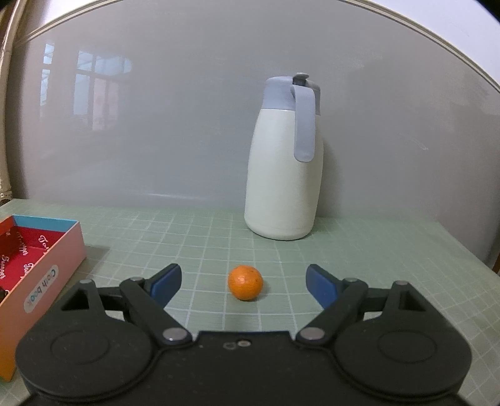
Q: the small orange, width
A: 36 mm or so.
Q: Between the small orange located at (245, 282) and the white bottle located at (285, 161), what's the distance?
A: It comes to 185 mm.
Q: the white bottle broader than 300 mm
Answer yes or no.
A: No.
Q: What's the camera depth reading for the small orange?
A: The camera is 231 mm from the small orange.
